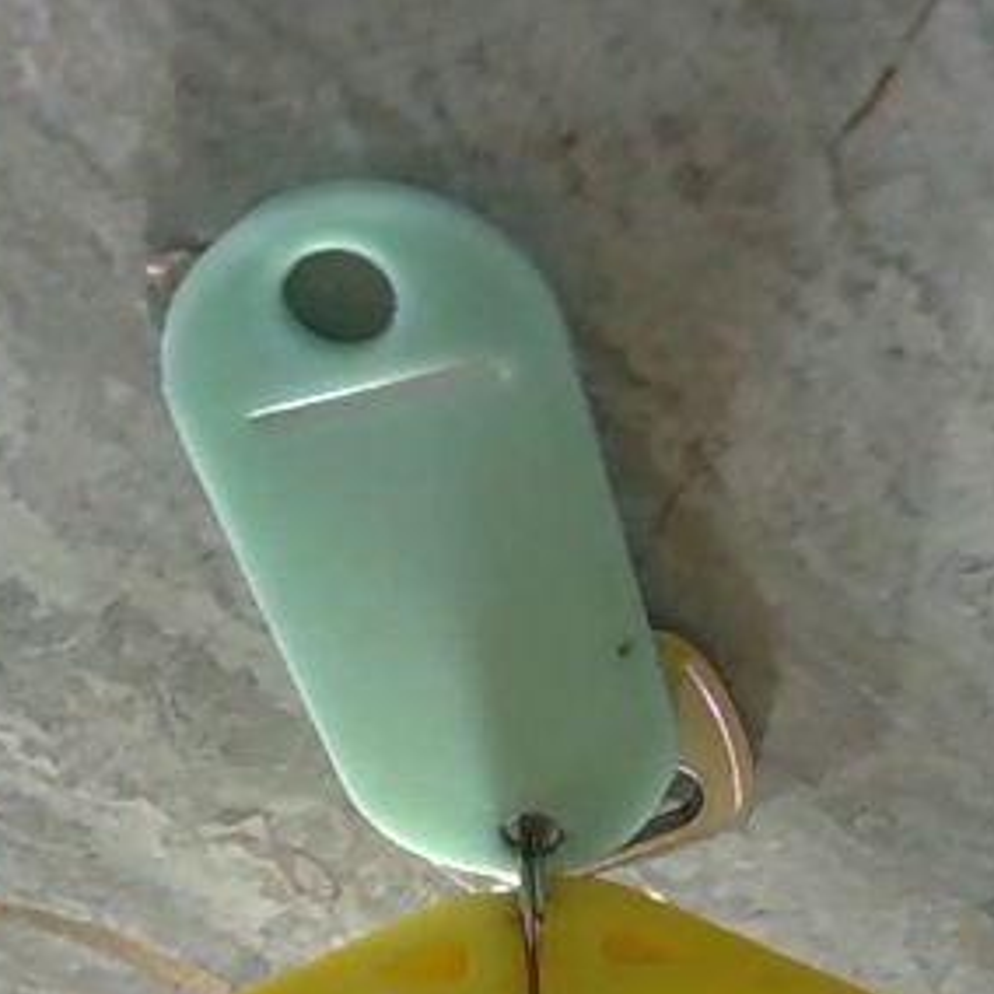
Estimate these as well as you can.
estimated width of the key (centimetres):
2.2
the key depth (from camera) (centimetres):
7.5
